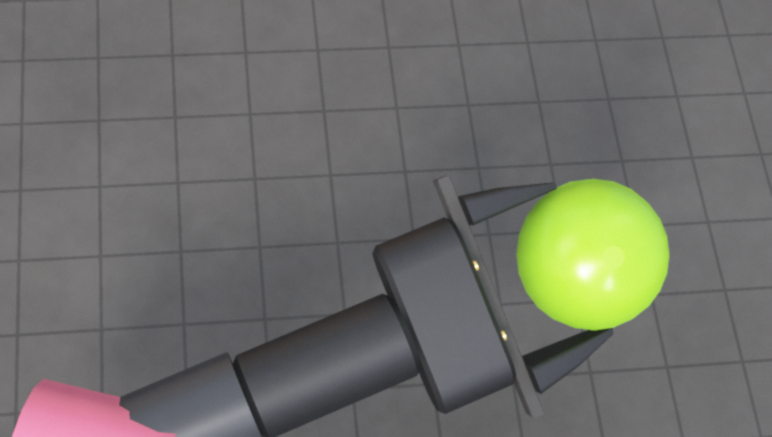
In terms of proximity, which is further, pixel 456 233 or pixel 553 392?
pixel 553 392

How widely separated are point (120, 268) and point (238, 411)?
0.197m

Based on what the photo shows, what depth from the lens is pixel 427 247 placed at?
0.576 m

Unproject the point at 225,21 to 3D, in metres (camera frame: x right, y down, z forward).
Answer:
(-0.100, -0.122, 0.808)

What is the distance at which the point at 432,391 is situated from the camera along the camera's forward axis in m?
0.579

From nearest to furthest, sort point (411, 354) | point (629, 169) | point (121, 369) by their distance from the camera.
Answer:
point (411, 354) → point (121, 369) → point (629, 169)

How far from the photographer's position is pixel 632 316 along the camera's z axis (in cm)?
58.3

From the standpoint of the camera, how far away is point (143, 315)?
28.07 inches

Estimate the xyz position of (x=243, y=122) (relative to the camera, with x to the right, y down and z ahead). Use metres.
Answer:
(-0.085, -0.057, 0.776)

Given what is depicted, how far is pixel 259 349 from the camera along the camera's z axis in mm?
574

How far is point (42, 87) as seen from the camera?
773mm

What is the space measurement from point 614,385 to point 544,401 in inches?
1.63

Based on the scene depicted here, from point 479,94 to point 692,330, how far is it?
0.632ft

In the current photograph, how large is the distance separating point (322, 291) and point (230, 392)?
17.8 centimetres

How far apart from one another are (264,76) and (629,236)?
30.4 cm

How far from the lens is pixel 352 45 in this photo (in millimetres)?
808

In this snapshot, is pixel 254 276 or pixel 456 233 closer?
pixel 456 233

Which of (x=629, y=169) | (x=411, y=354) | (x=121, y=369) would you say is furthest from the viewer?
(x=629, y=169)

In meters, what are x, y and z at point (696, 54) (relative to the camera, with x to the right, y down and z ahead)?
(0.199, -0.105, 0.831)

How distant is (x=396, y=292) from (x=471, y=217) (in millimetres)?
47

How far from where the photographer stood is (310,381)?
563mm

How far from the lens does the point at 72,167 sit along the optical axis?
2.462 ft
